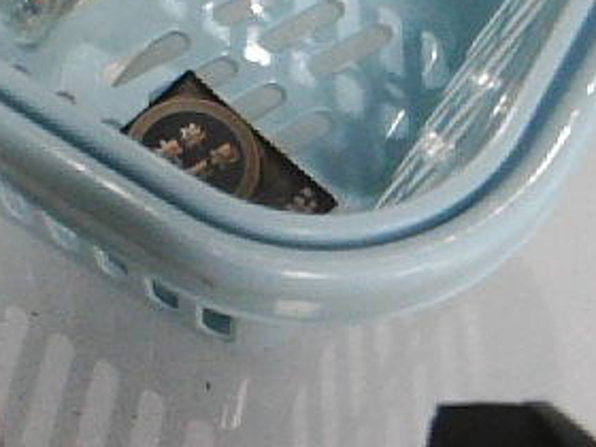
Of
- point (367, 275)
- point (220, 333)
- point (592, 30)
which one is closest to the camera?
point (367, 275)

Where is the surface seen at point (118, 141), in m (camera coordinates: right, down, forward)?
(-0.034, -0.015, 0.195)

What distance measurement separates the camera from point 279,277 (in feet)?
0.621

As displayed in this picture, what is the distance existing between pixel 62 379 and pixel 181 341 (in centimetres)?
4.4

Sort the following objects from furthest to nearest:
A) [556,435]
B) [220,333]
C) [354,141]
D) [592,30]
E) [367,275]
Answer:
[354,141] > [220,333] > [592,30] > [367,275] > [556,435]

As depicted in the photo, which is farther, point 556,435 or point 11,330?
point 11,330

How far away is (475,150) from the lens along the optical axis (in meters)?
0.209

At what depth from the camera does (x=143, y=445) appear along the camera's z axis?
14.09 inches

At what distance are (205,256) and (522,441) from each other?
0.310 ft

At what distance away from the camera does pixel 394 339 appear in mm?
383

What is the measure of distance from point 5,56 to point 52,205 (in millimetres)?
213

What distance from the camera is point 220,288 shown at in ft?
0.637

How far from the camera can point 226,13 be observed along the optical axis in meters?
0.415

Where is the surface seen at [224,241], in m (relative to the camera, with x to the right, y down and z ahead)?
(-0.013, 0.003, 0.190)

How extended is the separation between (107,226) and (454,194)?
0.214 feet

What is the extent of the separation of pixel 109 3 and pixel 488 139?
242mm

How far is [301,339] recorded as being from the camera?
0.379 m

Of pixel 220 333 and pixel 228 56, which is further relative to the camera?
pixel 228 56

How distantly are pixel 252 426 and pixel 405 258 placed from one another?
0.188 meters

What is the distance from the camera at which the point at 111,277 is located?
1.202ft

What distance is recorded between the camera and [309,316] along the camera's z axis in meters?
0.199

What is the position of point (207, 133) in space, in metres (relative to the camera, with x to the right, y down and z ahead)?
(-0.032, -0.032, 0.364)

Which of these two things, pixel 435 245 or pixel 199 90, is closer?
pixel 435 245
